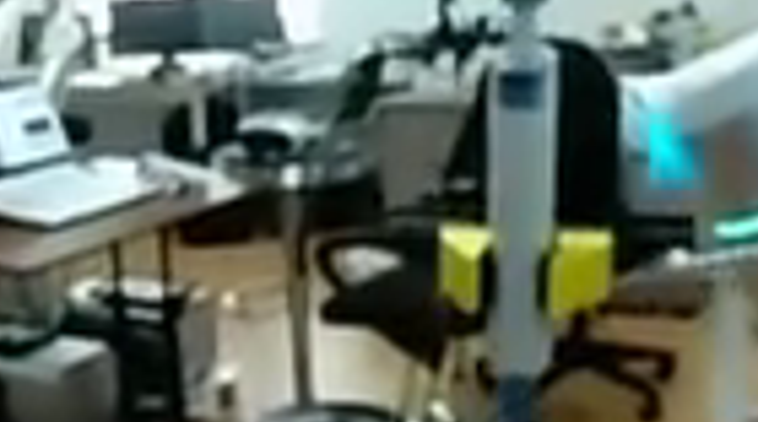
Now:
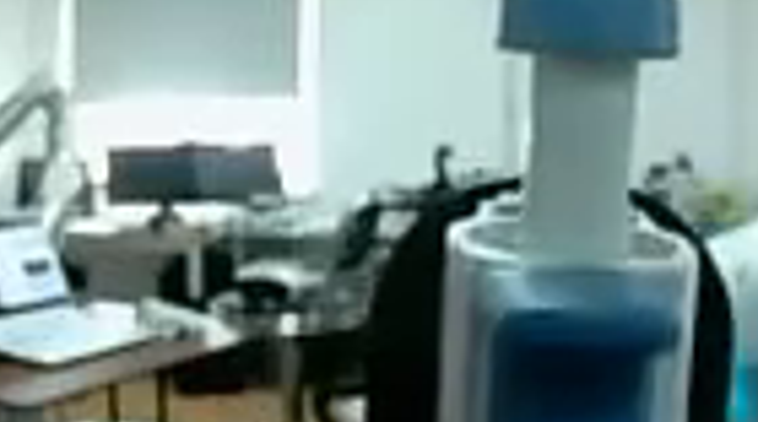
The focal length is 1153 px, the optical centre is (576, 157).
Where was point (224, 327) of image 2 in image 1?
[227, 180]
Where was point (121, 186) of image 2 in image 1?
[124, 37]
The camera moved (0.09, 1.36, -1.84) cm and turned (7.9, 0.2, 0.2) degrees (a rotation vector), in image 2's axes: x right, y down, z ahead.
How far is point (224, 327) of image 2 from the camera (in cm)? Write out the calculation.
In image 1: (227, 180)
Lens distortion: too large to triangulate
Estimated depth ≈ 236.6 cm
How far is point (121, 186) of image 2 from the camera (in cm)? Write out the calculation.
In image 1: (124, 37)
Lens distortion: too large to triangulate
Estimated depth ≈ 578.0 cm
